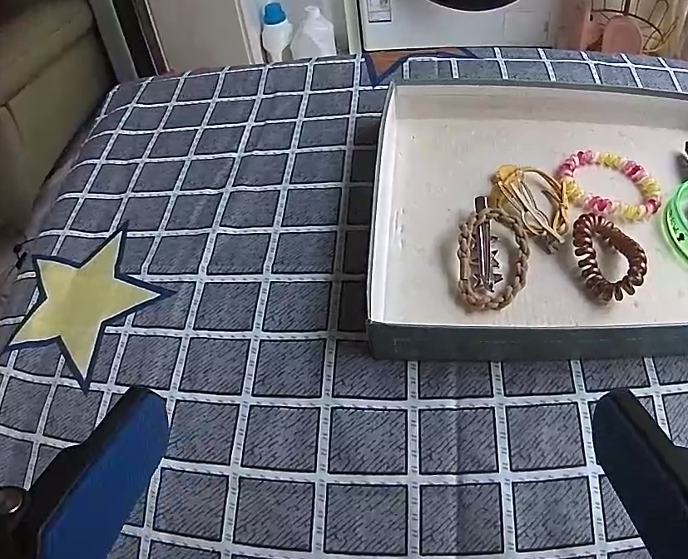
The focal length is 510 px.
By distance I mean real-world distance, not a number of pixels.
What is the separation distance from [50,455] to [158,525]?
0.083 m

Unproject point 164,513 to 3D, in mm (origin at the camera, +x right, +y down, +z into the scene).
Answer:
(-91, 118, 227)

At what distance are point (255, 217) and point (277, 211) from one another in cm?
1.5

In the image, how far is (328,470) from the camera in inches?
9.23

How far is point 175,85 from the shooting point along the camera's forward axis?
1.497 feet

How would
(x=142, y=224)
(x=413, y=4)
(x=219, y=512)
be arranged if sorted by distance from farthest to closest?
(x=413, y=4) > (x=142, y=224) > (x=219, y=512)

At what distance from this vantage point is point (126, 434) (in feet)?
0.306

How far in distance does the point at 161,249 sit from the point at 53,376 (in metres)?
0.112

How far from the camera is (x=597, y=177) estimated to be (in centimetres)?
31.7

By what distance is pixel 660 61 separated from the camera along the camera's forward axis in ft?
1.309

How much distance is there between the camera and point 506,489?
0.705 feet

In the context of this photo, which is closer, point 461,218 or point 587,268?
point 587,268

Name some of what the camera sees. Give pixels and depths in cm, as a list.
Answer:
- cloth [289,492]: 22.9 cm
- tray [607,341]: 22.9 cm

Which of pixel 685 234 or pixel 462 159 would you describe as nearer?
pixel 685 234

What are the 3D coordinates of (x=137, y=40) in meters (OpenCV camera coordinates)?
(-0.511, -0.567, 1.077)

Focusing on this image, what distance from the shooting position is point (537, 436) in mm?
228

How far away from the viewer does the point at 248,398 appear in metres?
0.263

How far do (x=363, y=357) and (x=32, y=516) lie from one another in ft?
0.695
